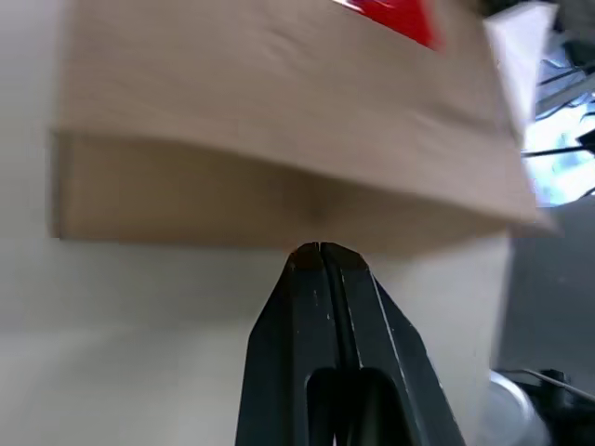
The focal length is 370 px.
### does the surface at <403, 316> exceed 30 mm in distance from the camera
Yes

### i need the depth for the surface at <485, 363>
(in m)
0.164 m

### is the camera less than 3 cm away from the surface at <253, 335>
No

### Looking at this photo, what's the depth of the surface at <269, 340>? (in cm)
6.3 cm

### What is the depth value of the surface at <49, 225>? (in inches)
3.7 in

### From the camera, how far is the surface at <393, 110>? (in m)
0.094 m

